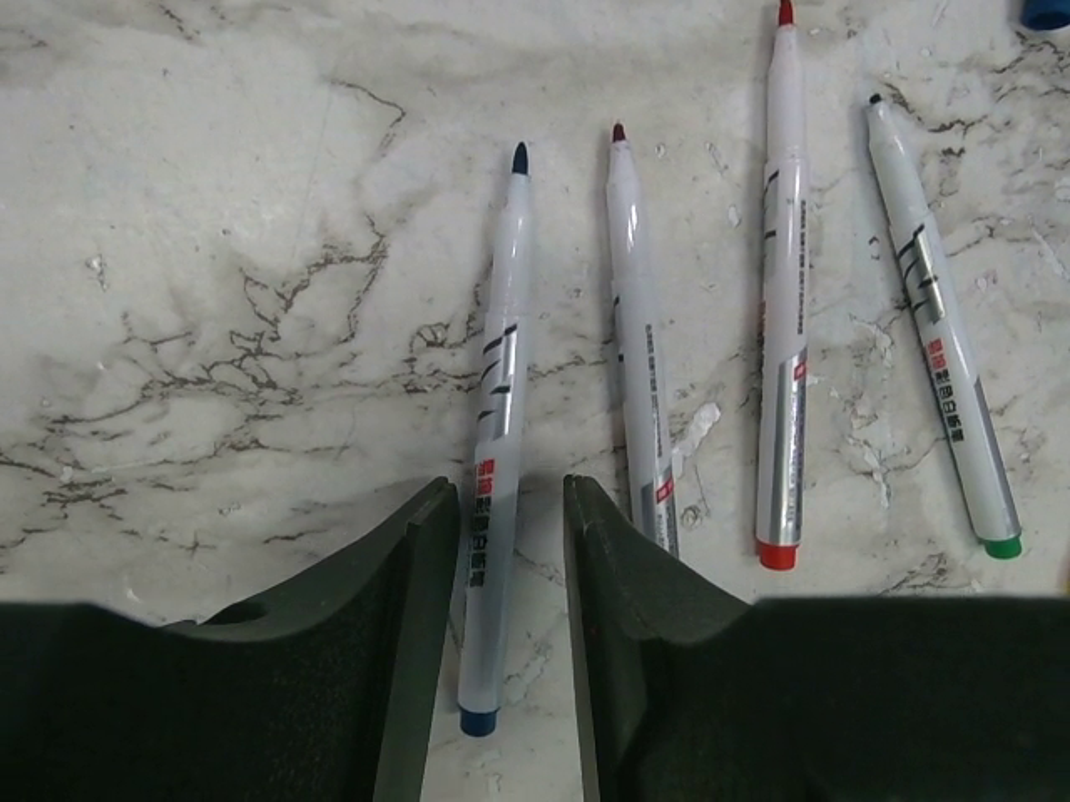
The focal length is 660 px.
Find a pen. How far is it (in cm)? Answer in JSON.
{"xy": [915, 238], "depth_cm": 15.8}
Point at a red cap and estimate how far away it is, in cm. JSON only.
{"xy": [778, 558], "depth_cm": 16.5}
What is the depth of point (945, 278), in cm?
16.0
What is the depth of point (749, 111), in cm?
15.3
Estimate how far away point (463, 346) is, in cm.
14.7
